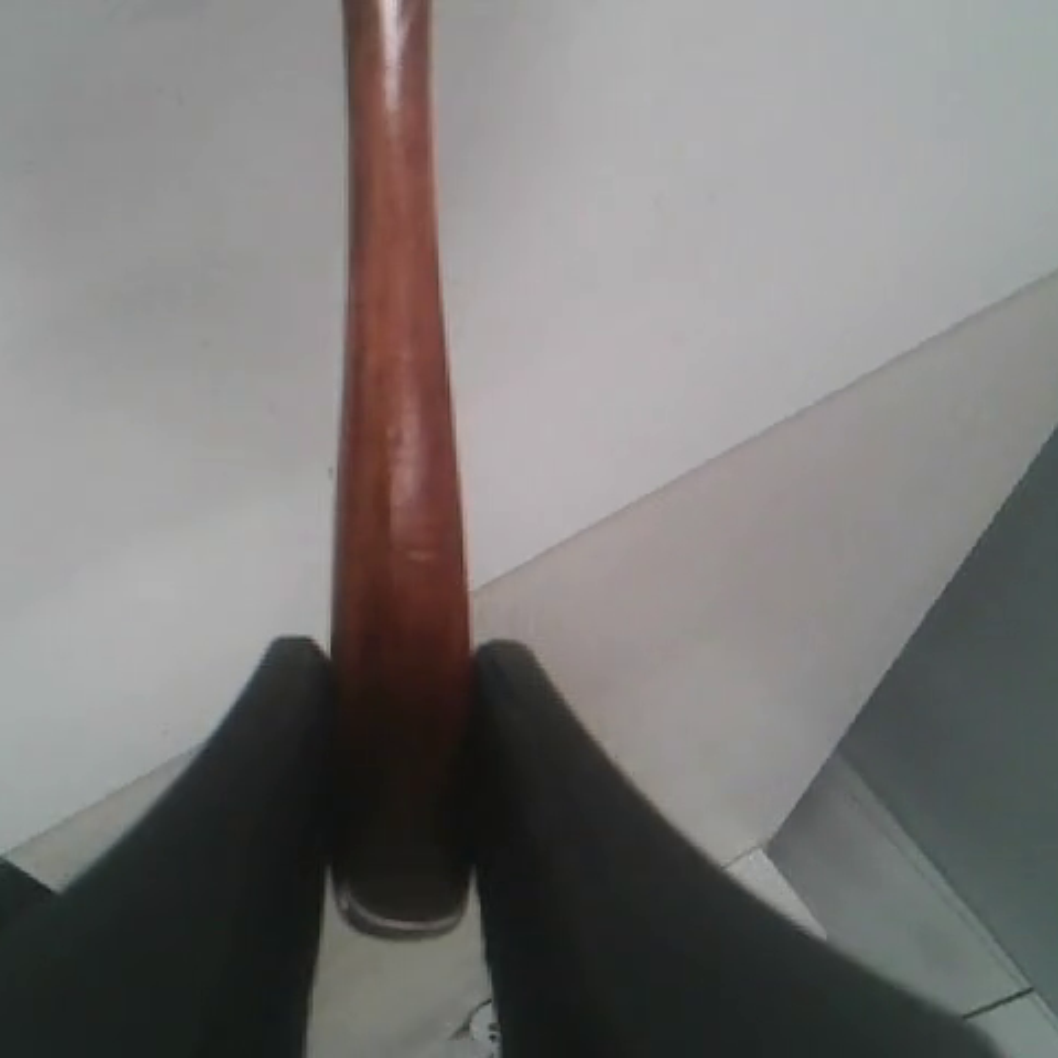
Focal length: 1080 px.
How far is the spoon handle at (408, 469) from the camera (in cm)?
11.8
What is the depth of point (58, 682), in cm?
34.2
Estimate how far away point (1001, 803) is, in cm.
127.7
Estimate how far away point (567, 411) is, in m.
0.39
